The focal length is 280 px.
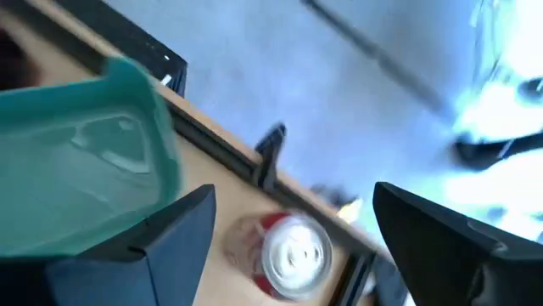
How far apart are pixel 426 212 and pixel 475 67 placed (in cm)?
242.8

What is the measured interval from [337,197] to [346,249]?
1029 mm

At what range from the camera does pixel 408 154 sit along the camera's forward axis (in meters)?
1.543

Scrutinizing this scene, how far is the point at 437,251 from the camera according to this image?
0.238ft

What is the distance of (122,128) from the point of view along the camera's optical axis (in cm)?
28.9

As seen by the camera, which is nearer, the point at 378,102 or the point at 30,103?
the point at 30,103

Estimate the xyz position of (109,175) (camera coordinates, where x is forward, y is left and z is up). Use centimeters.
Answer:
(27.5, 16.3, -2.2)

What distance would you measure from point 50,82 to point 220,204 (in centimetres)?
21.6

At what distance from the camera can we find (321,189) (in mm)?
1313

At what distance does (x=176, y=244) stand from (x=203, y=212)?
0.060 feet

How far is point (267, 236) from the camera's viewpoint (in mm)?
197

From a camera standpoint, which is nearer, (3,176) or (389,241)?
(389,241)

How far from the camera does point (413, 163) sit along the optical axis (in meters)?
1.537

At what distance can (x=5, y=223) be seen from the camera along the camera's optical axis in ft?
0.783

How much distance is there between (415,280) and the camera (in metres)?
0.082

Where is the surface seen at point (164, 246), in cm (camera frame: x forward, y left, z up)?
(6.4, 2.5, -2.2)

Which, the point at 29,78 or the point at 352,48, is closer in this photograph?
the point at 29,78

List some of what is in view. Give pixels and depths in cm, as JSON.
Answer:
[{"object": "red can", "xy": [284, 250], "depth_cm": 19.5}]
